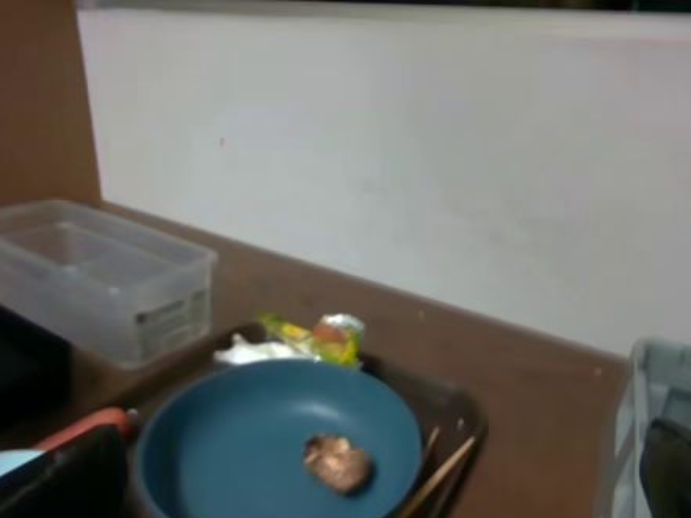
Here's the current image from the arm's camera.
Operator: In the camera's picture, would you move the gripper up or down to point at the blue plate at 229,492?
Robot: down
Operator: Which way should I jog the tool to line it up with the brown tray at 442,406, left or right?
Robot: right
Operator: In this picture, the blue plate at 229,492 is left of the gripper or right?
Robot: left
Operator: How far into the scene is the blue plate at 229,492, counting from the camera in cm? A rough figure will do.
Robot: 38 cm
Operator: How far forward along the gripper's axis does the brown tray sit relative to the gripper's fingertips in cm? A rough figure will do.
Robot: 33 cm
